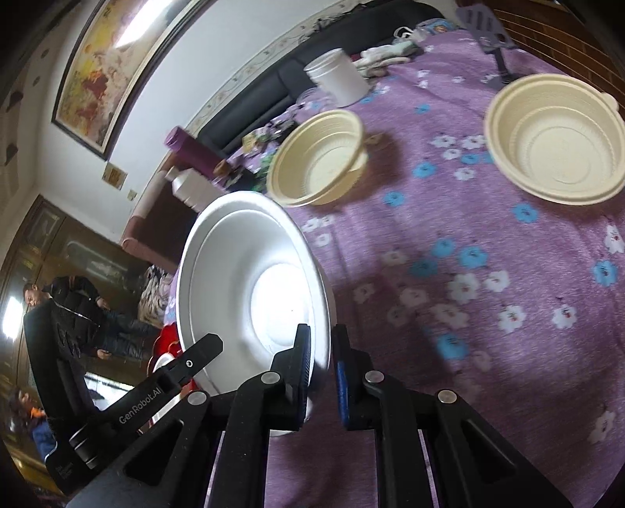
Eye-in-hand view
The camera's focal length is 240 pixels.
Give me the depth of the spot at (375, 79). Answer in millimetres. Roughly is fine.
362 mm
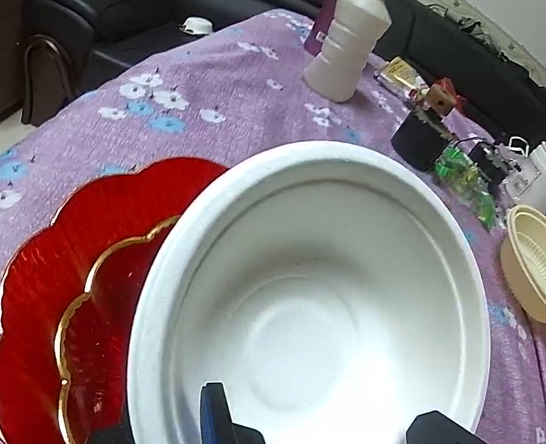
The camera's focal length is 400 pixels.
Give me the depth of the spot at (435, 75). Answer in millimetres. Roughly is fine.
1383 mm
